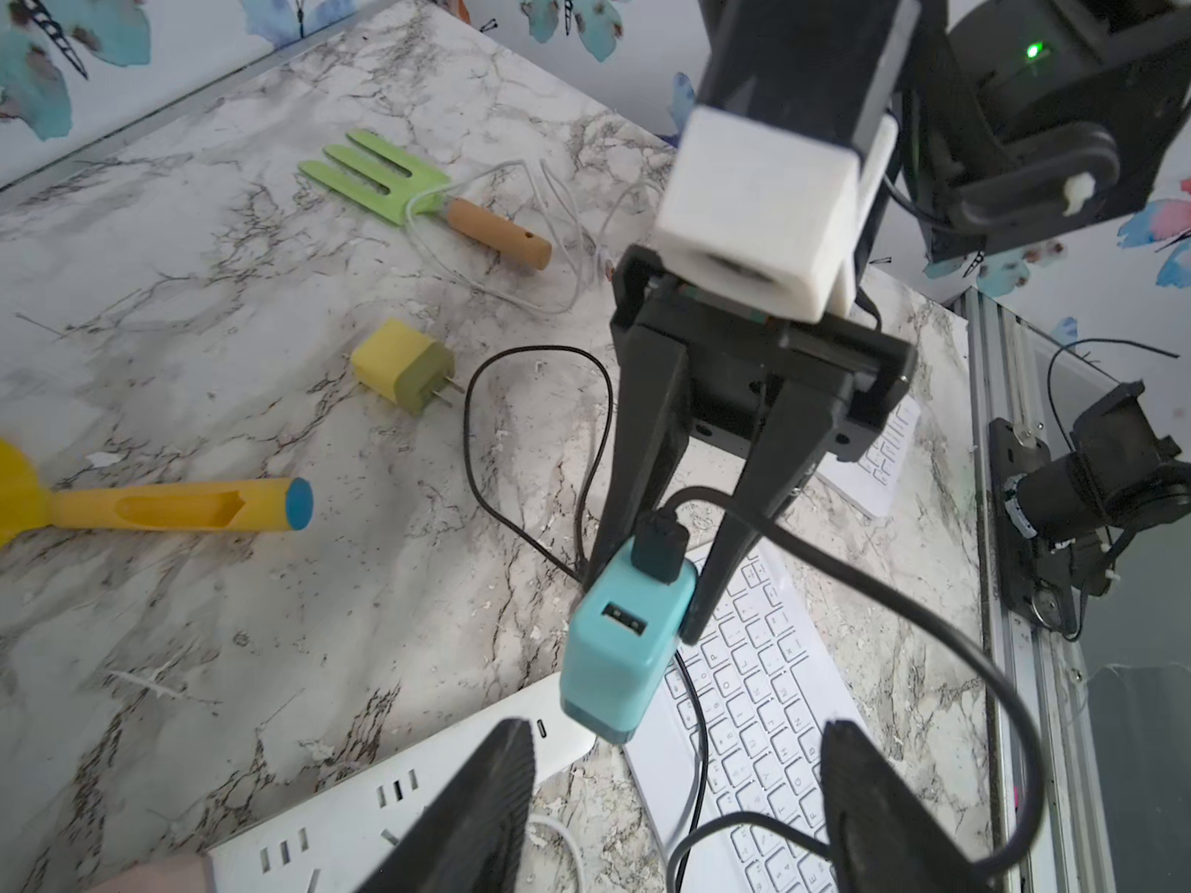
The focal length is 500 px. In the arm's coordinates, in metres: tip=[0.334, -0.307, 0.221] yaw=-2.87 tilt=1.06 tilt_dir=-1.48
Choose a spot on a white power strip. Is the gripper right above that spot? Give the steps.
White power strip: pixel (337, 827)
Where the gripper would land: (551, 773)
Gap right in the image ≈ -0.087 m
Gap up in the image ≈ -0.019 m
Image right, in the arm's axes = (cos(yaw), sin(yaw)) = (cos(-2.87), sin(-2.87)) = (-0.963, -0.268)
Image up, in the arm's axes = (-sin(yaw), cos(yaw)) = (0.268, -0.963)
Move = gap right * image right + gap up * image up = -0.087 * (-0.963, -0.268) + (-0.019) * (0.268, -0.963) = (0.079, 0.042) m
Target = tip + move = (0.334, -0.307) + (0.079, 0.042) = (0.413, -0.265) m
Length of the move = sqrt(0.079^2 + 0.042^2) = 0.089 m
Lined up (within 0.02 m)? 0.089 >= 0.02, so no
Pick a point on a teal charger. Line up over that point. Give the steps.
Teal charger: pixel (623, 642)
Where the gripper would land: (551, 773)
Gap right in the image ≈ -0.003 m
Gap up in the image ≈ 0.023 m
Image right, in the arm's axes = (cos(yaw), sin(yaw)) = (cos(-2.87), sin(-2.87)) = (-0.963, -0.268)
Image up, in the arm's axes = (-sin(yaw), cos(yaw)) = (0.268, -0.963)
Move = gap right * image right + gap up * image up = -0.003 * (-0.963, -0.268) + 0.023 * (0.268, -0.963) = (0.009, -0.021) m
Target = tip + move = (0.334, -0.307) + (0.009, -0.021) = (0.343, -0.328) m
Length of the move = sqrt(0.009^2 + (-0.021)^2) = 0.023 m
Lined up already (within 0.02 m)? 0.023 >= 0.02, so no
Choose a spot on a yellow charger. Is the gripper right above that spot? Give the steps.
Yellow charger: pixel (402, 370)
Where the gripper would land: (551, 773)
Gap right in the image ≈ -0.117 m
Gap up in the image ≈ 0.196 m
Image right, in the arm's axes = (cos(yaw), sin(yaw)) = (cos(-2.87), sin(-2.87)) = (-0.963, -0.268)
Image up, in the arm's axes = (-sin(yaw), cos(yaw)) = (0.268, -0.963)
Move = gap right * image right + gap up * image up = -0.117 * (-0.963, -0.268) + 0.196 * (0.268, -0.963) = (0.165, -0.157) m
Target = tip + move = (0.334, -0.307) + (0.165, -0.157) = (0.499, -0.464) m
Length of the move = sqrt(0.165^2 + (-0.157)^2) = 0.228 m
Lined up (within 0.02 m)? 0.228 >= 0.02, so no
